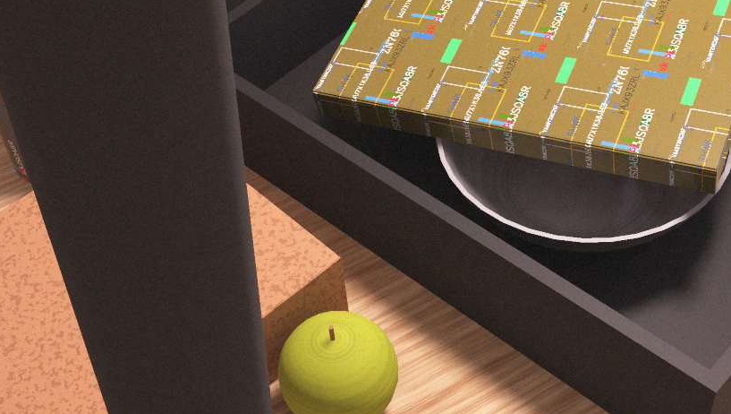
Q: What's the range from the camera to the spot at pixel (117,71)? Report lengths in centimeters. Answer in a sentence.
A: From the viewpoint of this photo, the spot at pixel (117,71) is 21 cm away.
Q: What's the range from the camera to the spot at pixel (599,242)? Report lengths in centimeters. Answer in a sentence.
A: From the viewpoint of this photo, the spot at pixel (599,242) is 63 cm away.
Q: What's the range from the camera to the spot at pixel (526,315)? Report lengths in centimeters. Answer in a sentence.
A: From the viewpoint of this photo, the spot at pixel (526,315) is 62 cm away.
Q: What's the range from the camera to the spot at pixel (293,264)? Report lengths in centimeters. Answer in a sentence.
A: From the viewpoint of this photo, the spot at pixel (293,264) is 63 cm away.
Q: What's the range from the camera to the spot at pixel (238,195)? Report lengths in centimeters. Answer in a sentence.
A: From the viewpoint of this photo, the spot at pixel (238,195) is 26 cm away.
